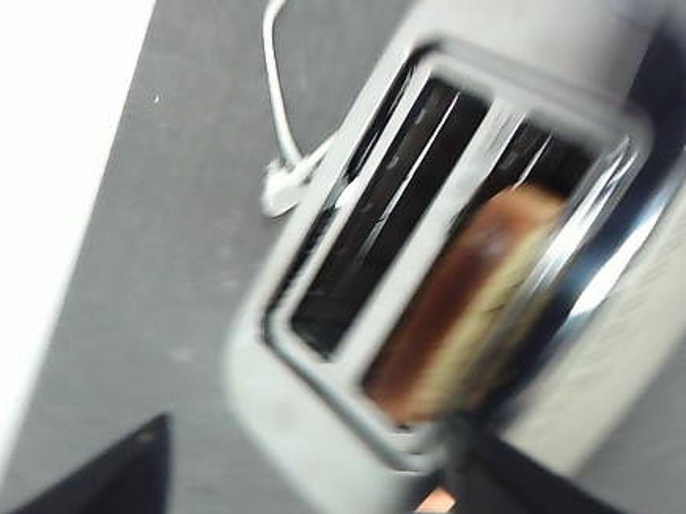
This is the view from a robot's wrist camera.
Operator: Between the toaster seen at (548, 30) and pixel (540, 508), which is nearer the lens?
Robot: pixel (540, 508)
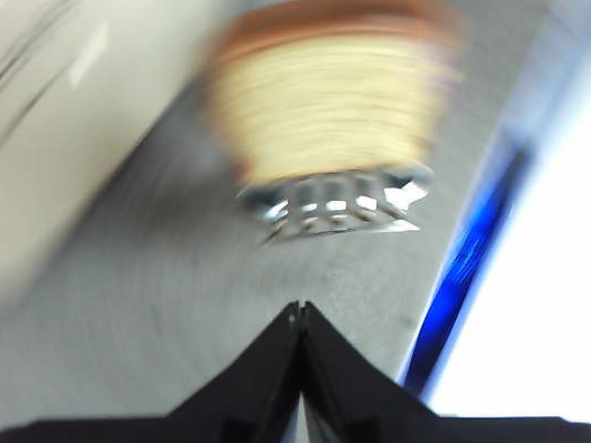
Operator: Between the blue strip seen at (470, 261) and the toaster seen at (36, 137), which is nearer the lens?
Robot: the toaster
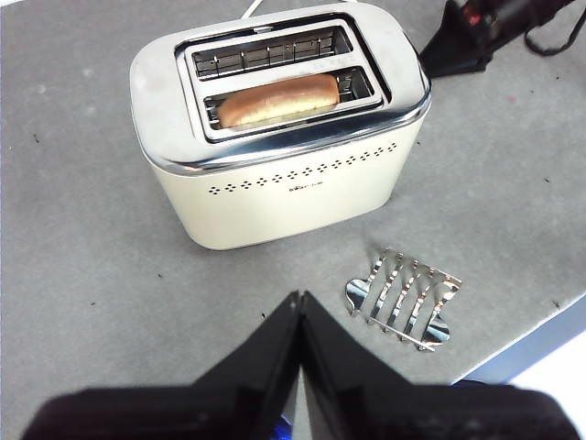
Operator: Between pixel (62, 180) and pixel (105, 366), which is nearer the lens?
Robot: pixel (105, 366)
